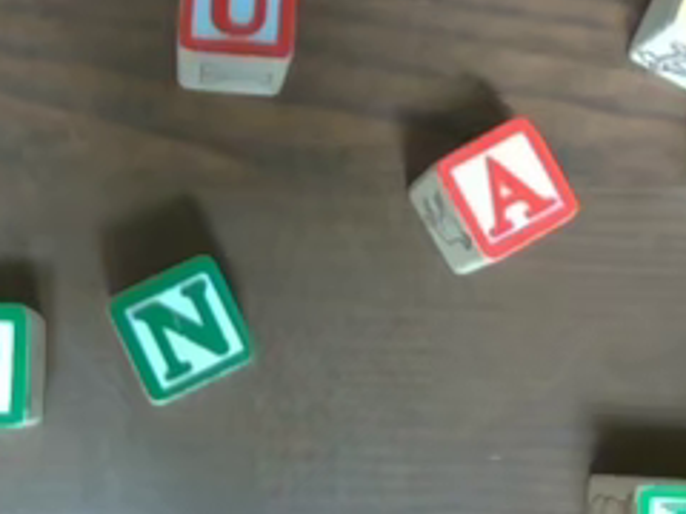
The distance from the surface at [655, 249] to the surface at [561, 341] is 41 mm.
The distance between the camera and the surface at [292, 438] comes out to 259 mm.
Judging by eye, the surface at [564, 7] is 292 mm from the camera.
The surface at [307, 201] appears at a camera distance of 269 mm.
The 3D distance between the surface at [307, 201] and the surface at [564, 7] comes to 101 mm.
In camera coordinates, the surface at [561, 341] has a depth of 277 mm.
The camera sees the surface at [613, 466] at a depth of 274 mm.
